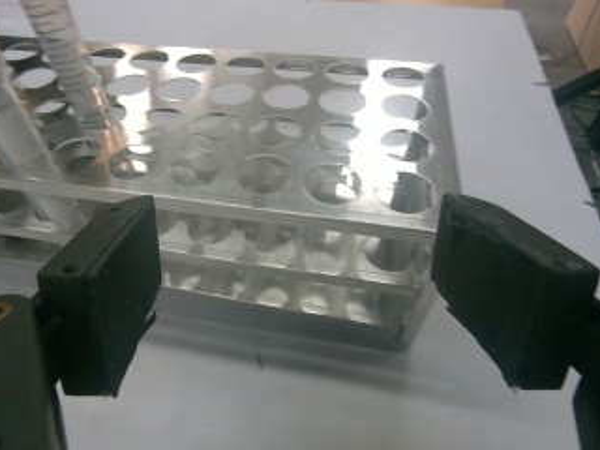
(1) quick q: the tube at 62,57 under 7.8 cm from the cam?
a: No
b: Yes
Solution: a
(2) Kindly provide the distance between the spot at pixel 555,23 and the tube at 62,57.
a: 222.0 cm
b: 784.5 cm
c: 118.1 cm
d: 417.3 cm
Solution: a
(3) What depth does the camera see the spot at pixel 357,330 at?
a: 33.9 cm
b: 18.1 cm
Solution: b
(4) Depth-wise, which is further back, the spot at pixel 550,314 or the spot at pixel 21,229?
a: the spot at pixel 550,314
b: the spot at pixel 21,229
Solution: b
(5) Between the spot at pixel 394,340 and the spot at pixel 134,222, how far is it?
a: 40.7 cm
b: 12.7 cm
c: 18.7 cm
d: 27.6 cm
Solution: b
